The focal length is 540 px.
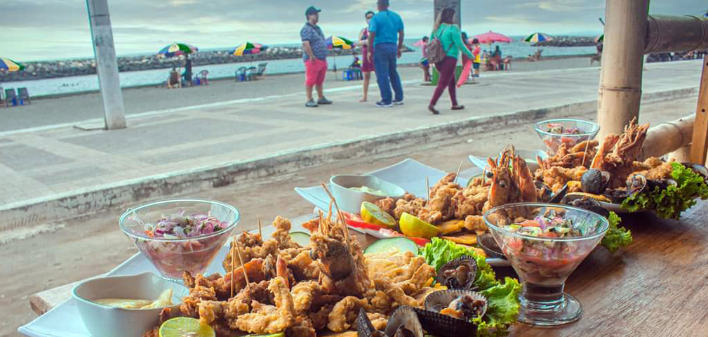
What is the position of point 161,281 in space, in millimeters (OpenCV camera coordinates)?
(-511, 299, 1431)

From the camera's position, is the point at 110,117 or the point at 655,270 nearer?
the point at 655,270

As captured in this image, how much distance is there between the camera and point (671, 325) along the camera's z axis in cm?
143

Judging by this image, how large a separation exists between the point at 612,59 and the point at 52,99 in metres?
23.9

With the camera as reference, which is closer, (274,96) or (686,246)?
(686,246)

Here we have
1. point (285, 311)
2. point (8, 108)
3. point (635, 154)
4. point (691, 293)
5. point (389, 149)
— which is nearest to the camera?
point (285, 311)

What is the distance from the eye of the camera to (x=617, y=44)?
317 centimetres

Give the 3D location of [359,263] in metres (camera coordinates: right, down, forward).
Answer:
(0.01, 0.24, 1.38)

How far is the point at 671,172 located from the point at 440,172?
3.51 feet

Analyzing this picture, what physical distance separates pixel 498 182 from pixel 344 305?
34.3 inches

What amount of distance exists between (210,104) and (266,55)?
57.9 metres

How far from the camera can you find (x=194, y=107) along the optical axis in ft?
45.4

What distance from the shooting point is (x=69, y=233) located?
540 cm

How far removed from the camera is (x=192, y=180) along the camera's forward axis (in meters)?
6.65

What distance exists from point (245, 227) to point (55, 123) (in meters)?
10.0

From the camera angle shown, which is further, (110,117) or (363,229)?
(110,117)

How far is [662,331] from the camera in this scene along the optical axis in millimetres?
1397

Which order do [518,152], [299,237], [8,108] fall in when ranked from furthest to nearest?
[8,108]
[518,152]
[299,237]

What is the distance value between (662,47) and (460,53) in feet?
43.5

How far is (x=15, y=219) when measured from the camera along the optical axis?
5562 mm

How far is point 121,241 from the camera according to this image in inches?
201

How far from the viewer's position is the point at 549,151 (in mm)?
2978

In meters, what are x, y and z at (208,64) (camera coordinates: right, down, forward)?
(-17.87, -12.81, 66.21)
